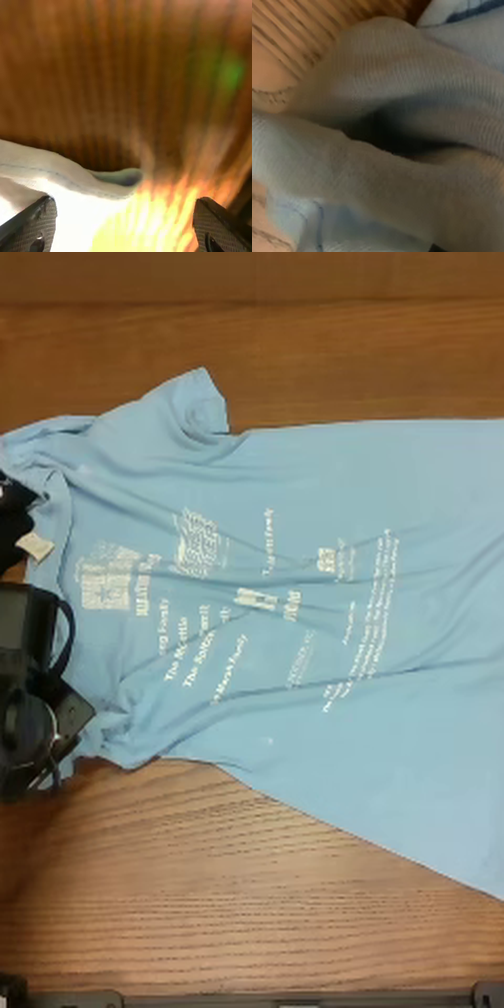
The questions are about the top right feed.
When point <492, 44> and point <276, 95> are compared by camera distance, the farther is point <276, 95>.
When point <391, 2> and point <254, 214> are compared by camera distance, the farther is point <254, 214>.
Seen from the camera, point <422, 107> lies at a depth of 10.0 cm.
Seen from the camera, point <408, 104> lies at a depth of 10.1 cm.
The photo places point <414, 73> at a depth of 9.8 cm.
